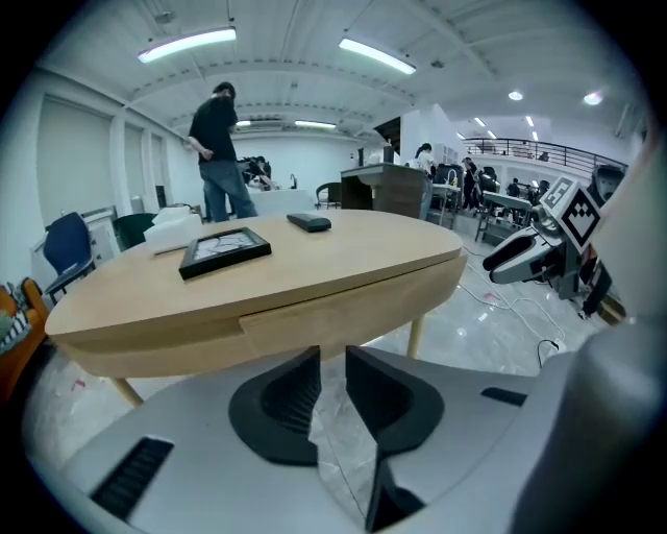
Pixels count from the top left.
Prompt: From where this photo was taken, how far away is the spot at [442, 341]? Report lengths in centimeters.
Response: 56

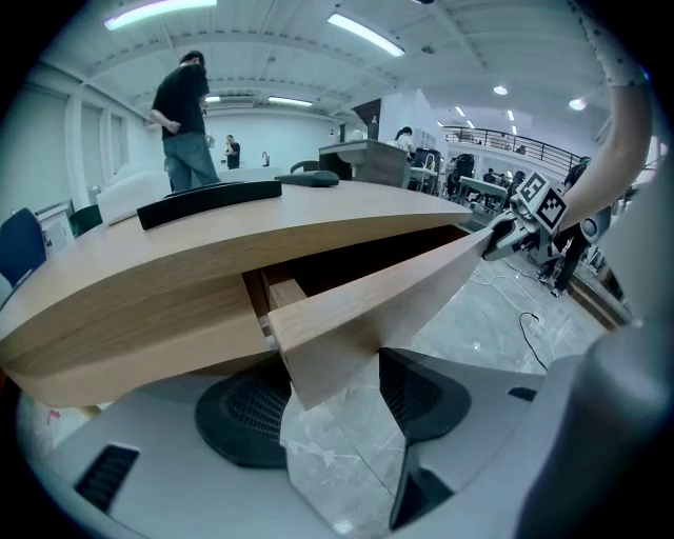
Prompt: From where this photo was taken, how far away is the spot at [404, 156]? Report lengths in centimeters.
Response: 115

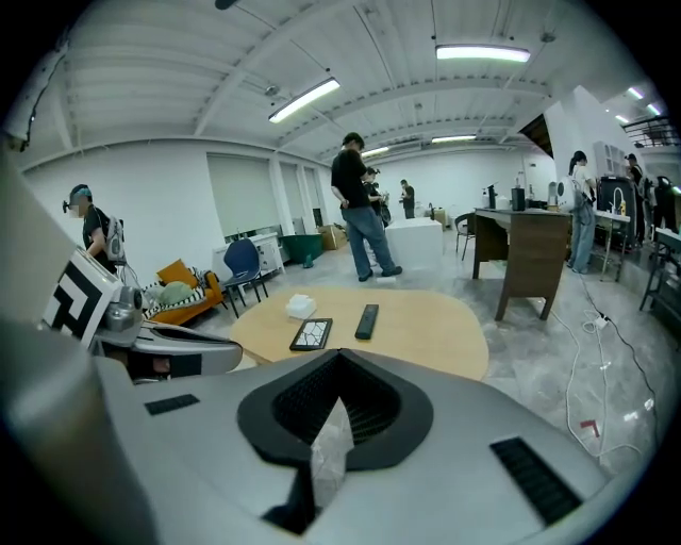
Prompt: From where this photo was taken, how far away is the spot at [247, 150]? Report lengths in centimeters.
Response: 264

